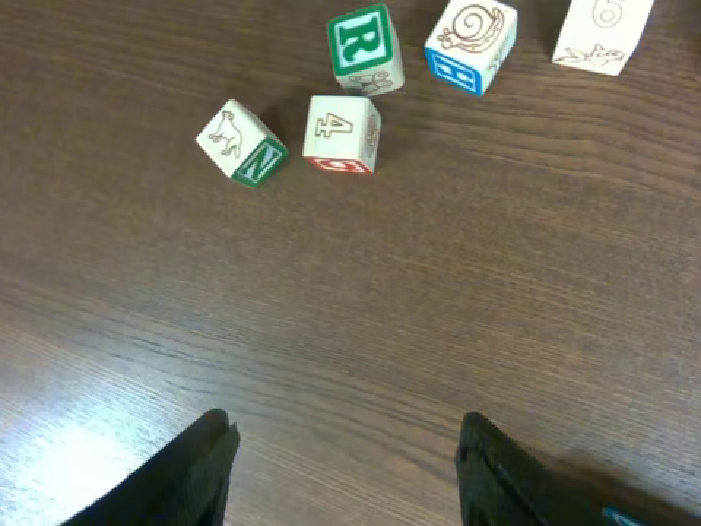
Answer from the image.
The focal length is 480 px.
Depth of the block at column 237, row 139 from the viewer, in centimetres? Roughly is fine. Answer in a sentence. Looking through the camera, the block at column 237, row 139 is about 24 cm away.
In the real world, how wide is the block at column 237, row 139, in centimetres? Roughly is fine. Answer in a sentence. From the image, the width of the block at column 237, row 139 is estimated at 4 cm.
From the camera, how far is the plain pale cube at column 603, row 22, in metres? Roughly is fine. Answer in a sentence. The plain pale cube at column 603, row 22 is at a depth of 0.20 m.
